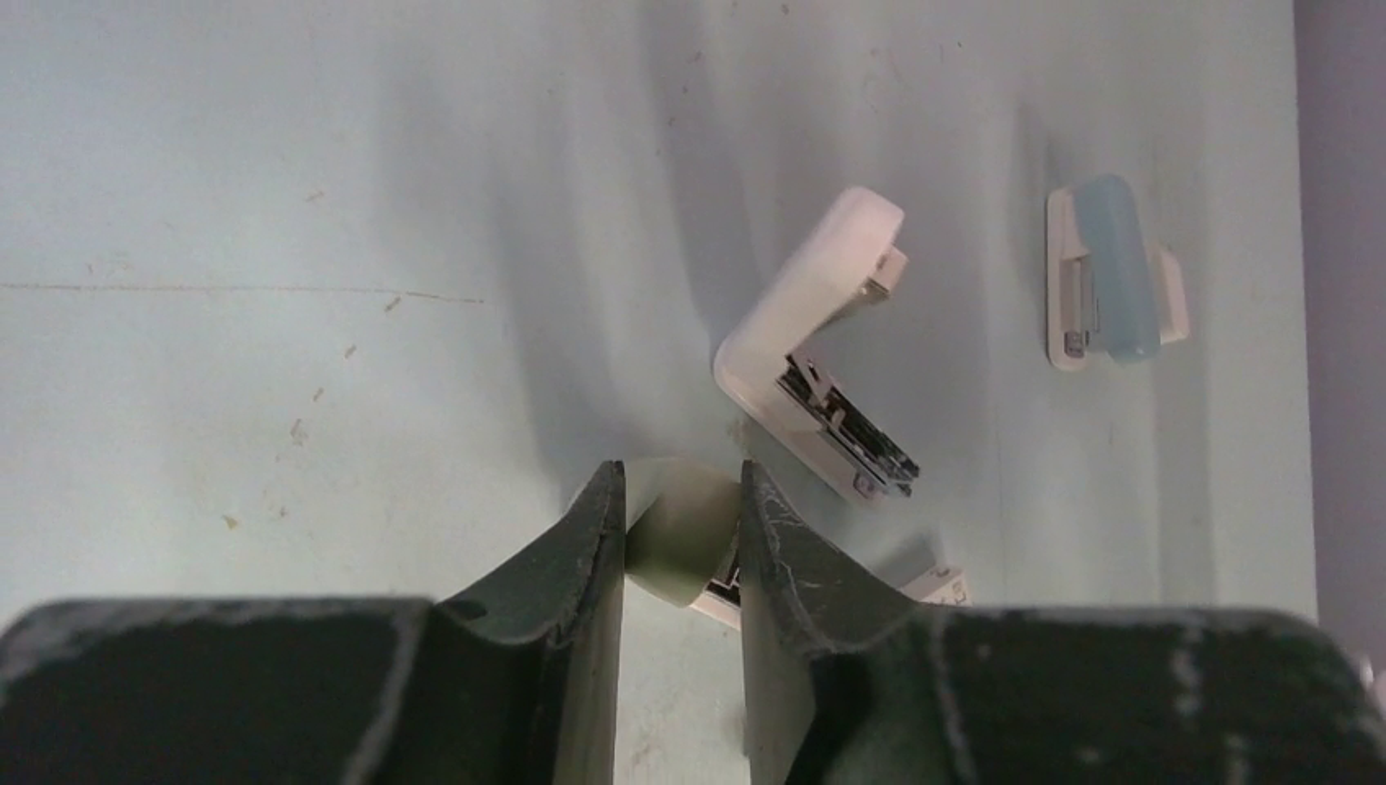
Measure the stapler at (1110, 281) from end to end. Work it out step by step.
Actual span ≈ 10.3 cm
Opposite edges: (1096, 178), (1122, 362)
Span in the image = √((1122 - 1096)² + (362 - 178)²) = 186 px
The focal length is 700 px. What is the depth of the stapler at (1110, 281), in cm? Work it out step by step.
Distance from the camera = focal length · actual span / span in the image = 700 · 10.3 / 186 = 38.8 cm
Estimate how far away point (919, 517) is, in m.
0.338
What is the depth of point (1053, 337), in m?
0.396
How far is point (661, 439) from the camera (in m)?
0.265
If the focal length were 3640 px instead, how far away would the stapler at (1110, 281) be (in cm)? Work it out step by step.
Distance from the camera = focal length · actual span / span in the image = 3640 · 10.3 / 186 = 201.6 cm
